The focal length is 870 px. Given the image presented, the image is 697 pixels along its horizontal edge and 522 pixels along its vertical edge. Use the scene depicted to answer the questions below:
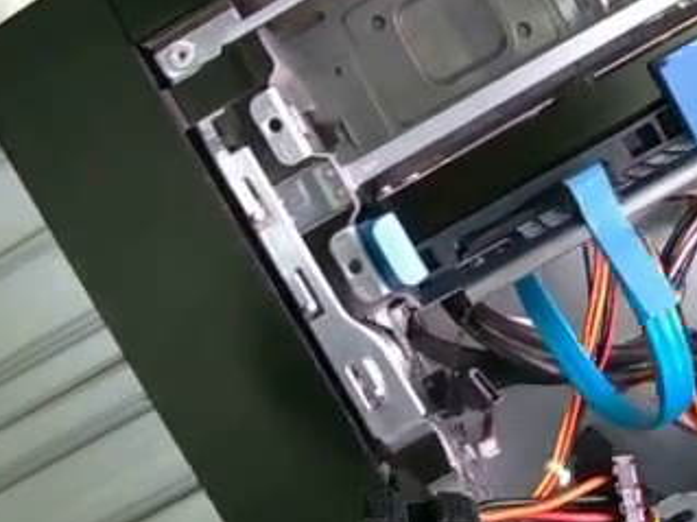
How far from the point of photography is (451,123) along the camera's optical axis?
191 mm

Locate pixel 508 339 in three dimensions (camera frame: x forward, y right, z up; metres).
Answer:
(0.279, 0.051, -0.025)

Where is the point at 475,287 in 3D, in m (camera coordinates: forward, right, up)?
(0.204, 0.030, -0.006)

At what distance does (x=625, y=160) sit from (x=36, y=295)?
0.262 meters

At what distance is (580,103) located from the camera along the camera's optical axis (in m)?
0.189

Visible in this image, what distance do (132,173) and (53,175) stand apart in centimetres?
1.7

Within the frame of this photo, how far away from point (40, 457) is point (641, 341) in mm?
250

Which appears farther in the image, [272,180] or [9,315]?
[9,315]

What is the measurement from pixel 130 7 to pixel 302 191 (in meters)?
0.055

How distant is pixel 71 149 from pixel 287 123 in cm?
4.6

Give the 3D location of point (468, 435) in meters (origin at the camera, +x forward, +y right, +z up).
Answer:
(0.349, 0.048, -0.069)

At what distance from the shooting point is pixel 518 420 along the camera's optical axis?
0.357 metres

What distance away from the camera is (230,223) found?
17.8cm

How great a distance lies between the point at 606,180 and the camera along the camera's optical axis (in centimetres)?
17.8

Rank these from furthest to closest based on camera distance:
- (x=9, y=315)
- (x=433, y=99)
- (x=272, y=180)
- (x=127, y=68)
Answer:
(x=9, y=315) > (x=433, y=99) > (x=272, y=180) > (x=127, y=68)

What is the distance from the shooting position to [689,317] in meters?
0.342

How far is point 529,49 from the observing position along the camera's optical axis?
13.07 inches

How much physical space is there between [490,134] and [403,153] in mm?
20

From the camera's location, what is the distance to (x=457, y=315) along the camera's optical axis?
288 mm

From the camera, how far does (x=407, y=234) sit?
0.196 meters

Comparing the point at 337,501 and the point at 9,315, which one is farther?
the point at 9,315

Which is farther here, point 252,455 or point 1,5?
point 1,5

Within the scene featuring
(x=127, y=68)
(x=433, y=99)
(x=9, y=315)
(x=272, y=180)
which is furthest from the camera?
(x=9, y=315)
